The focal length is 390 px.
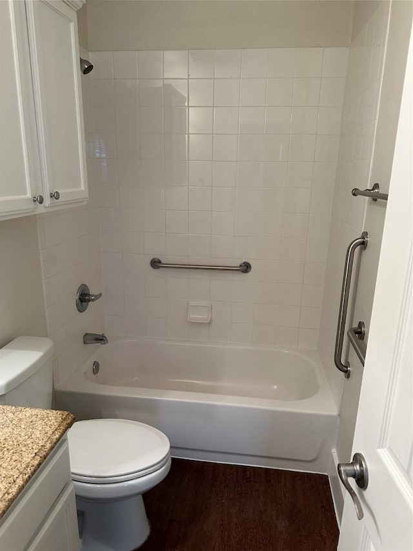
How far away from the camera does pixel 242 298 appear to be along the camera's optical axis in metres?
2.48

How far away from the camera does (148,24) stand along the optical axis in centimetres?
214

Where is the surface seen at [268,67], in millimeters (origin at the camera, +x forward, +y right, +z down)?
(2115, 335, -1129)

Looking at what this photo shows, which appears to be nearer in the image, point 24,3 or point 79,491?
point 24,3

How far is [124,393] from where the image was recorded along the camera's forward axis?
2002 millimetres

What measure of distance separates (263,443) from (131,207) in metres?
1.54

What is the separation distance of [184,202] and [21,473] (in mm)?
1793

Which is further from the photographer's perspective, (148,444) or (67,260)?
(67,260)

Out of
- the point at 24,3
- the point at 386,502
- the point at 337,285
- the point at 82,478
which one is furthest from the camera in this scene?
the point at 337,285

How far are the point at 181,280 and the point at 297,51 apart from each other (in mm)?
1455

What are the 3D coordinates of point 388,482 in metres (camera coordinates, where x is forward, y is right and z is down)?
(0.65, 0.30, 0.34)

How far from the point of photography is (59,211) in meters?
1.94

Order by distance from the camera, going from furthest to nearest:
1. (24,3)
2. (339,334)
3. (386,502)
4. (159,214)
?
1. (159,214)
2. (339,334)
3. (24,3)
4. (386,502)

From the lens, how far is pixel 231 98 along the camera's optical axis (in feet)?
7.15

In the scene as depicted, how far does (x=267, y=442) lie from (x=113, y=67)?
221 centimetres

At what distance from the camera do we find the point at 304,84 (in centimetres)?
211

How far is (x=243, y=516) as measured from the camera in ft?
5.65

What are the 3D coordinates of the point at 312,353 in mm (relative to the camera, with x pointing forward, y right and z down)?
(2461, 671, 489)

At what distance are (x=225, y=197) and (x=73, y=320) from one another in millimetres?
1126

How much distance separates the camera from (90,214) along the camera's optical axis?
7.68ft

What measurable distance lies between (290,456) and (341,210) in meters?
1.28

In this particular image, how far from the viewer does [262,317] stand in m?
2.50
